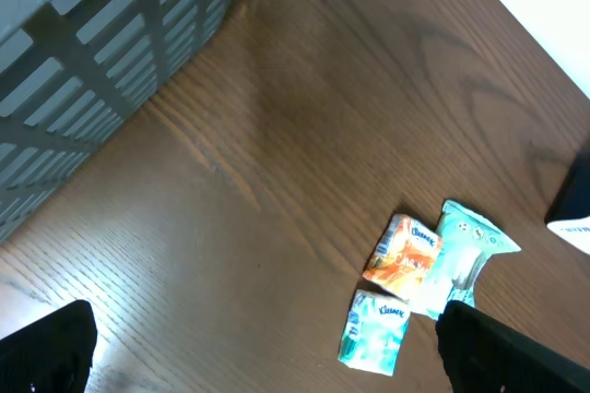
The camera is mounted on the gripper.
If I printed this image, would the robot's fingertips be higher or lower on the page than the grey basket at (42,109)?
The robot's fingertips are lower in the image.
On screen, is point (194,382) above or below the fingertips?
Point (194,382) appears below the fingertips in the image.
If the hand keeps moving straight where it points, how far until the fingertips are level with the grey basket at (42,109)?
About 70 millimeters.
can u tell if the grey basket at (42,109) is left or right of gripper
Pretty sure it's left.
